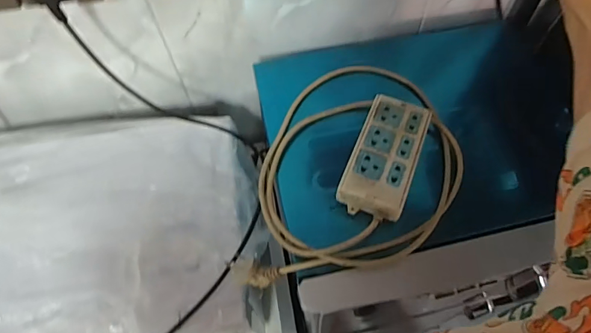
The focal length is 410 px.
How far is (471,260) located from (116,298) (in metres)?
0.856

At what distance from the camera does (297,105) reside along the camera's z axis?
560 mm

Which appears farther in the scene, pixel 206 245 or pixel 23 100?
pixel 23 100

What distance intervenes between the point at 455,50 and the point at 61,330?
2.400 feet

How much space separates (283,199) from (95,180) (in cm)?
27.4

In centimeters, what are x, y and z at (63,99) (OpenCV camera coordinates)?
(-37.0, -10.8, 67.8)

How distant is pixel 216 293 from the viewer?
20.30 inches

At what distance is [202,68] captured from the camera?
66.0 centimetres

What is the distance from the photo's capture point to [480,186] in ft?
3.114

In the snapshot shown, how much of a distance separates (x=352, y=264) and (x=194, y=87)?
0.419 metres

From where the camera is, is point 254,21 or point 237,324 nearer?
point 237,324

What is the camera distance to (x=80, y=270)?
0.529 meters

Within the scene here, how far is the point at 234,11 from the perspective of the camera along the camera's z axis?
57.1 cm

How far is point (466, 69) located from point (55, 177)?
709 millimetres

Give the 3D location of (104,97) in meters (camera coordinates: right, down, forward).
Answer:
(-0.307, -0.112, 0.680)

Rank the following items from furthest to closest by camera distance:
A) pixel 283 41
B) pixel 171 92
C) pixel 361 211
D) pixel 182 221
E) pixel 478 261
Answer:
1. pixel 478 261
2. pixel 171 92
3. pixel 283 41
4. pixel 182 221
5. pixel 361 211

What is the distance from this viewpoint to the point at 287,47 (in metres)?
0.638

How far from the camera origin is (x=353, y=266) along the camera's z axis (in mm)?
439

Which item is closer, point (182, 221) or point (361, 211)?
point (361, 211)

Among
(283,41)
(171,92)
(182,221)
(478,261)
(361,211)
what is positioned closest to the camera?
(361,211)

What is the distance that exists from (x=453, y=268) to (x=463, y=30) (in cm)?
65.4

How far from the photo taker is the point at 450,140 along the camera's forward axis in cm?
50.6

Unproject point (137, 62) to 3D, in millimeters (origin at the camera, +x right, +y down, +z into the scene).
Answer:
(-235, -155, 626)
